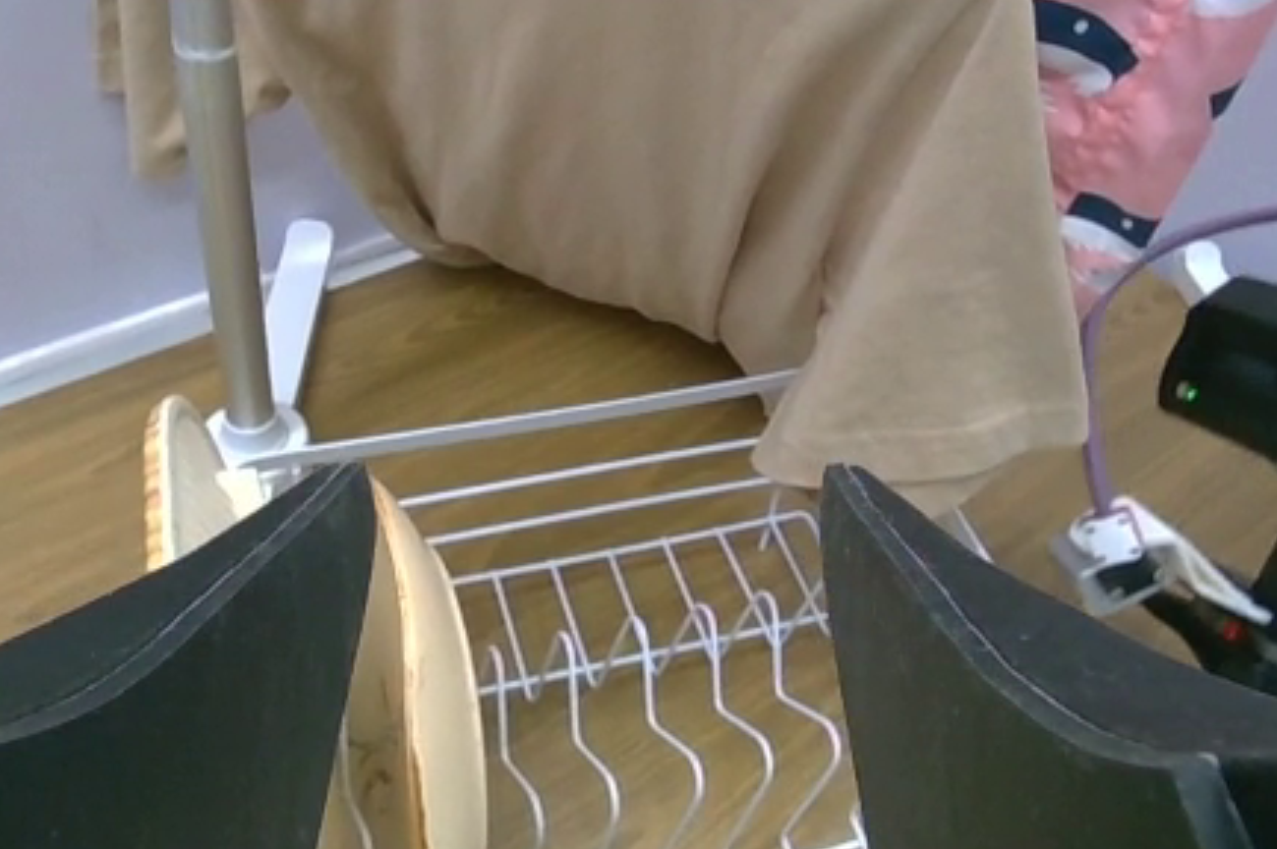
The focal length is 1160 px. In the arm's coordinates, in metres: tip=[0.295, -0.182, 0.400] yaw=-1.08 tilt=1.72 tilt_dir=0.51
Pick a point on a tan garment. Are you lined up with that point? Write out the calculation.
Tan garment: at (644, 25)
Spot straight below the gripper: below the picture
Offset right in the picture ~ 0.020 m
Offset up in the picture ~ 0.327 m
Picture right, in the arm's axes = (cos(yaw), sin(yaw)) = (cos(-1.08), sin(-1.08)) = (0.471, -0.882)
Picture up, in the arm's axes = (-sin(yaw), cos(yaw)) = (0.882, 0.471)
Move = offset right * picture right + offset up * picture up = 0.020 * (0.471, -0.882) + 0.327 * (0.882, 0.471) = (0.298, 0.136) m
Goal = tip + move = (0.295, -0.182) + (0.298, 0.136) = (0.593, -0.046) m
Distance to move = sqrt(0.298**2 + 0.136**2) = 0.328 m
Lined up (within 0.02 m)? 0.328 >= 0.02, so no
